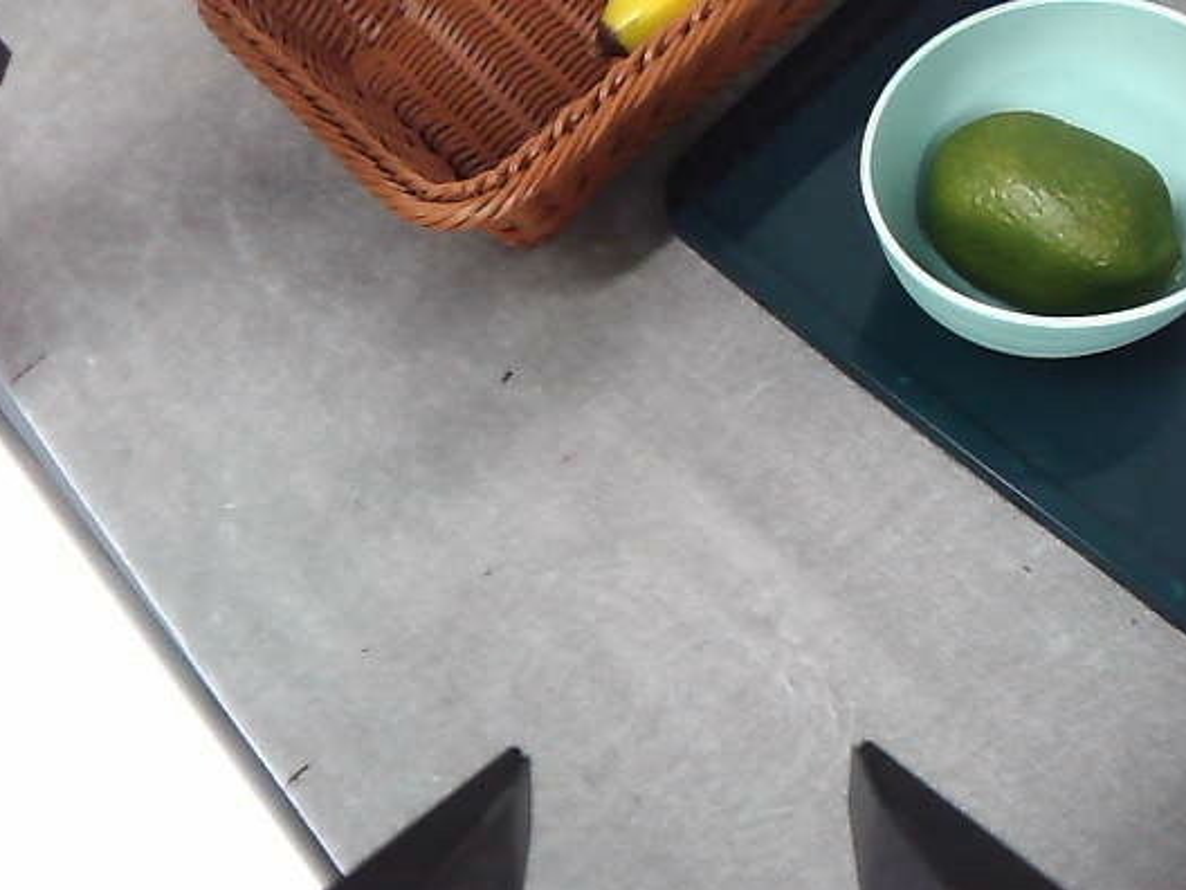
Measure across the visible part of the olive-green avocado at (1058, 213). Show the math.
Actual span ~ 7.4 cm
Edges: (922, 213), (1171, 213)
Span in the image = 1171 - 922 = 249 px
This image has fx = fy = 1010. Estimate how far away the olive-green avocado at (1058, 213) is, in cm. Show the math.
Depth = focal length * actual span / span in the image = 1010 * 7.4 / 249 = 30.0 cm
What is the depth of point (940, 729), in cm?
30.9
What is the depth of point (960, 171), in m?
0.320
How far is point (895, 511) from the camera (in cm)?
33.5
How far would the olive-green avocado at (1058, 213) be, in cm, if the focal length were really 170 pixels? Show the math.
Depth = focal length * actual span / span in the image = 170 * 7.4 / 249 = 5.1 cm
